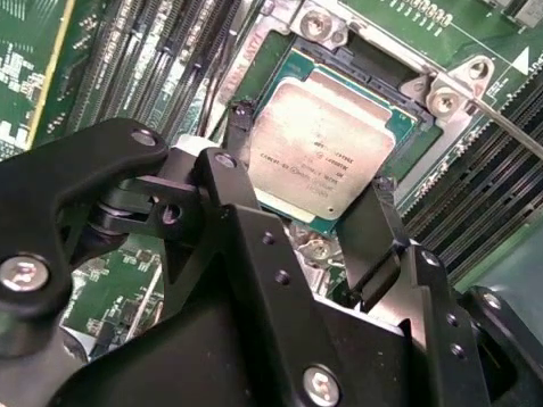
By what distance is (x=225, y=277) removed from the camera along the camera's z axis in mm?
90

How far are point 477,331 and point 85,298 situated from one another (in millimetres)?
162

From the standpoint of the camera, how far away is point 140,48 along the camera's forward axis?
0.434ft

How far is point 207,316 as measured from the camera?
7.4 centimetres

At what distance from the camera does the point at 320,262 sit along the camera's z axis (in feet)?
0.580

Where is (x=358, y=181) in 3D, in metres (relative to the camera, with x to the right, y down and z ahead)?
(0.028, -0.007, 0.148)

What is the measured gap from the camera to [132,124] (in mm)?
109

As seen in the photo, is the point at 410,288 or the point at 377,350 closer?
the point at 377,350

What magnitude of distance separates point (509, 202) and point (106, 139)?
0.137m

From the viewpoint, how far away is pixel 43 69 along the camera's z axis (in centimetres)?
14.0

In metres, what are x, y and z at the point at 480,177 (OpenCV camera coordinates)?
(0.073, -0.009, 0.156)

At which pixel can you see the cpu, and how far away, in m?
(325, 135), 0.139 m

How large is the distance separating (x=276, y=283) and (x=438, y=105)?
88 mm

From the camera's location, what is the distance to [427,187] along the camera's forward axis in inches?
6.28

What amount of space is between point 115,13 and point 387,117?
8.6 cm

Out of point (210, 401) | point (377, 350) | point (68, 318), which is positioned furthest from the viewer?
point (68, 318)

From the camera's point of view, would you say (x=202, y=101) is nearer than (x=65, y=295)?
No

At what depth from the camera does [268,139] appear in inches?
5.53
